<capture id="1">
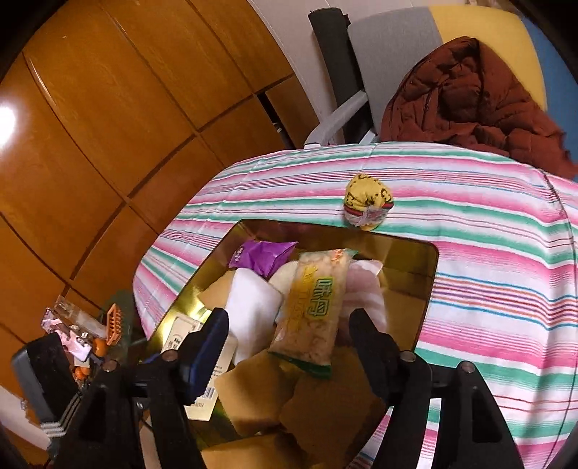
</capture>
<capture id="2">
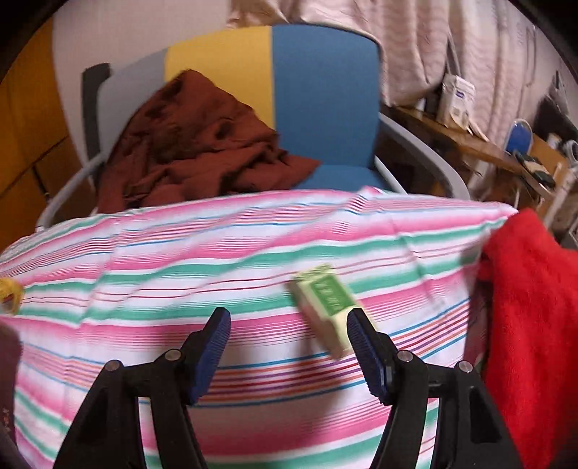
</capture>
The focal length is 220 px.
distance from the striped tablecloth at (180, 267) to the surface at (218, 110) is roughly 51.6 cm
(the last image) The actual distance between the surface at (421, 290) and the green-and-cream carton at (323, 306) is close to 11.1 cm.
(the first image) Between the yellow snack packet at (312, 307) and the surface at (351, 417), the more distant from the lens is the yellow snack packet at (312, 307).
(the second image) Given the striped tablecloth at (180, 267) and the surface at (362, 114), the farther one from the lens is the surface at (362, 114).
